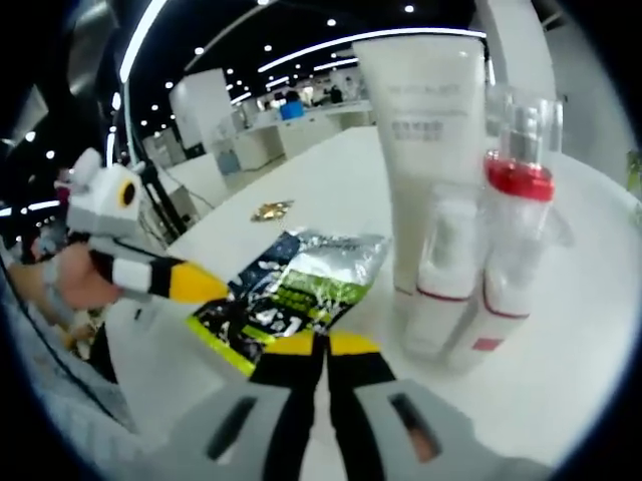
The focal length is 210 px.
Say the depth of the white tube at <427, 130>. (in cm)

7.0cm

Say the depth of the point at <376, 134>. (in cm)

71.2cm

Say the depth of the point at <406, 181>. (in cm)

8.7cm

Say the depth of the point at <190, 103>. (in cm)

275.7cm

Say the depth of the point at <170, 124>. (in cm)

327.8cm

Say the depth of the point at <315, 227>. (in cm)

29.1cm

